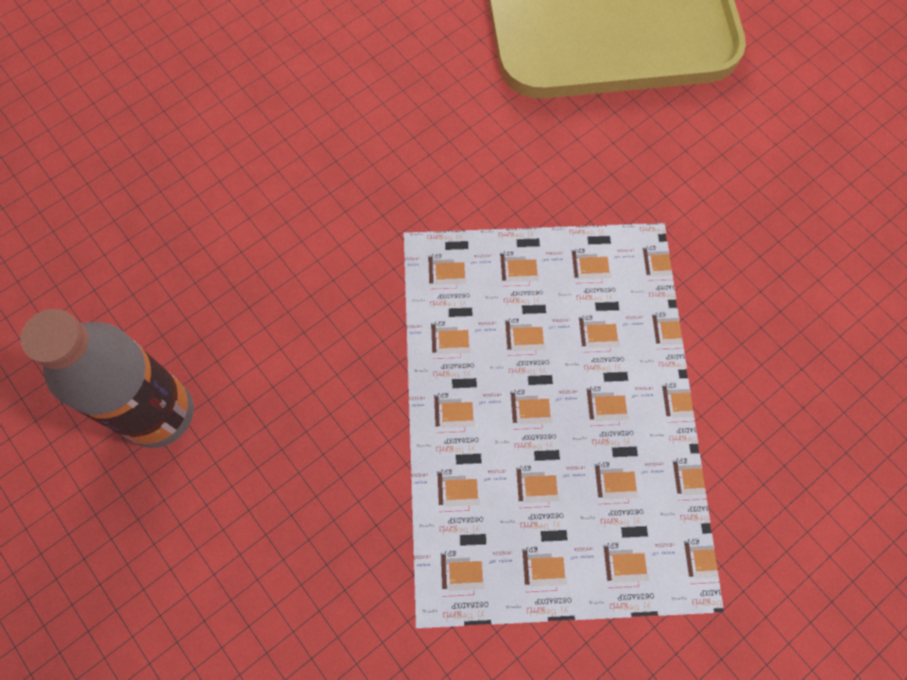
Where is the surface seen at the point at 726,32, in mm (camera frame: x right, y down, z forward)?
(241, -272, 696)

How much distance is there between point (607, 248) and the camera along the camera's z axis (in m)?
0.628

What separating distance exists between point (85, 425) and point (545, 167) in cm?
40.8

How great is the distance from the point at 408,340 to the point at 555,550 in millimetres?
187

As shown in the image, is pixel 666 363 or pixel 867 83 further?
pixel 867 83

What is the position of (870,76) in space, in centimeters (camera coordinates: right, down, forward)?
(36.3, -22.9, 68.6)

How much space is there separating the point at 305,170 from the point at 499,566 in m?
0.348

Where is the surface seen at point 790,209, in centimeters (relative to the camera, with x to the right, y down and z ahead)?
(27.4, -10.7, 64.2)

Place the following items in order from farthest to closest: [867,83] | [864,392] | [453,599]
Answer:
[867,83] → [864,392] → [453,599]

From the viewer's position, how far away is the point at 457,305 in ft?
2.001

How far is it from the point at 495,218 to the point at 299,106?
0.195 metres

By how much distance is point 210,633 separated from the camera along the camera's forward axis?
0.529m

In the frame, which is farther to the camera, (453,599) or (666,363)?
(666,363)

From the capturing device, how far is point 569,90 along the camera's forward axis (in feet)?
2.190

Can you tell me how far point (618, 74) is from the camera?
68.0 centimetres

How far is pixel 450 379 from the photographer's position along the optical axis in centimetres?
59.0

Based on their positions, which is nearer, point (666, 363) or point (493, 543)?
point (493, 543)

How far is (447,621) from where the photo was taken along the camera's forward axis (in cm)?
53.4

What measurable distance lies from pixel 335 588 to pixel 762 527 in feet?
0.992

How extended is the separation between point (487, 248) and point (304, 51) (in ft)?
0.804

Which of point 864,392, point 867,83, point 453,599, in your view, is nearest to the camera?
point 453,599

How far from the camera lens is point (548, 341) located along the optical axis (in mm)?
601

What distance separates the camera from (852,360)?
60.0 centimetres
